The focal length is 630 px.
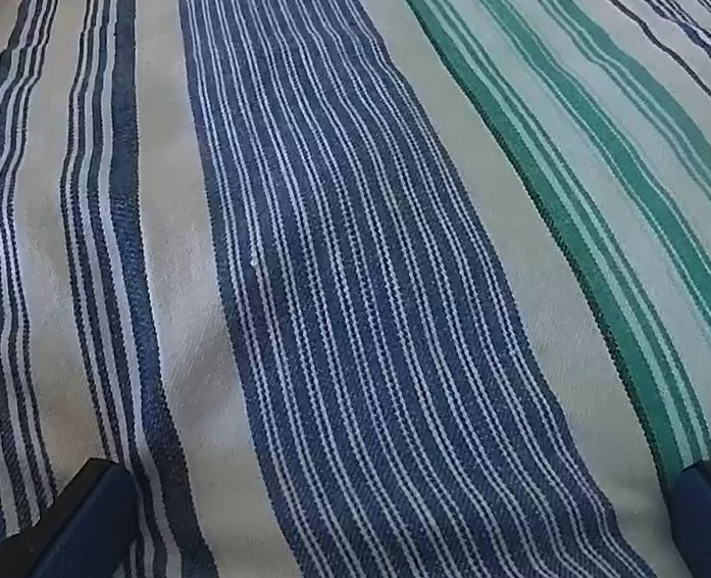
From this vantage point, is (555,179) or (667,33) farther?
(667,33)

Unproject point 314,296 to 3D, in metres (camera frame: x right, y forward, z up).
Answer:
(-0.007, 0.107, -0.001)

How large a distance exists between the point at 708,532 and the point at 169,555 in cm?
7.8

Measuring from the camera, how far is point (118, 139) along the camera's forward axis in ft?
0.435

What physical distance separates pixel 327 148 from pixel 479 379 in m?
0.057

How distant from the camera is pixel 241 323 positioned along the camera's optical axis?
0.104 m

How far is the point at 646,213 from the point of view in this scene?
118 millimetres

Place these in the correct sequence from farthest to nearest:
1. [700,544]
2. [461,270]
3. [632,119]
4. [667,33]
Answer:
[667,33] → [632,119] → [461,270] → [700,544]

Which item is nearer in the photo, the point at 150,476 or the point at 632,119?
the point at 150,476

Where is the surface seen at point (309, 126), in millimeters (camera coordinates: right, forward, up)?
(-10, 132, 34)

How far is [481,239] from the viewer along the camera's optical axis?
11.5 cm

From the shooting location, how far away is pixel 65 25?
0.544 ft

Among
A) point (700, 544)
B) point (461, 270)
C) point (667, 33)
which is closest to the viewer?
point (700, 544)

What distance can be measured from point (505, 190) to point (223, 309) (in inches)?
2.31

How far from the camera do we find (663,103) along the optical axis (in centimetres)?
13.9

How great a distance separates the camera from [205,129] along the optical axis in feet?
0.435

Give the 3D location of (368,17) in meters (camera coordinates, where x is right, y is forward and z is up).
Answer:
(0.003, 0.157, 0.071)

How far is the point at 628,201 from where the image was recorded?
120mm

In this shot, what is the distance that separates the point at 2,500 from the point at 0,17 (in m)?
0.167

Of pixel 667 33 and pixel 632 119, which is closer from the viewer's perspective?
pixel 632 119

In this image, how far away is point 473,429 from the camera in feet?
0.311

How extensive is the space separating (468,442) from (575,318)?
30mm
